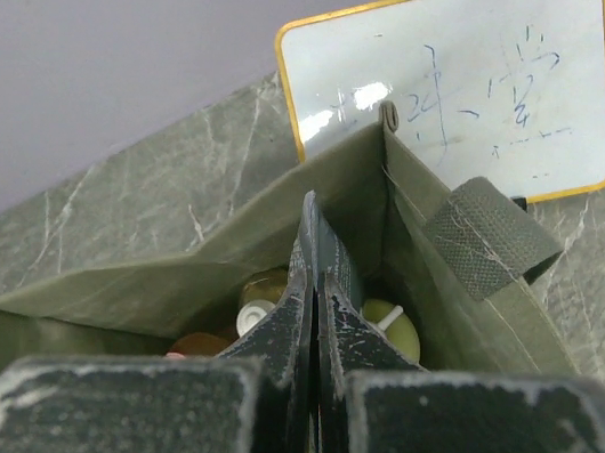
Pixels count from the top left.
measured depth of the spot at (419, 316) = 0.341 meters
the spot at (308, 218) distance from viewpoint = 0.149 meters
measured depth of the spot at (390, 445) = 0.030 meters
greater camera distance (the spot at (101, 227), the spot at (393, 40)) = The spot at (101, 227)
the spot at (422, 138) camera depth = 0.425 meters
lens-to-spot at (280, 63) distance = 0.418 meters
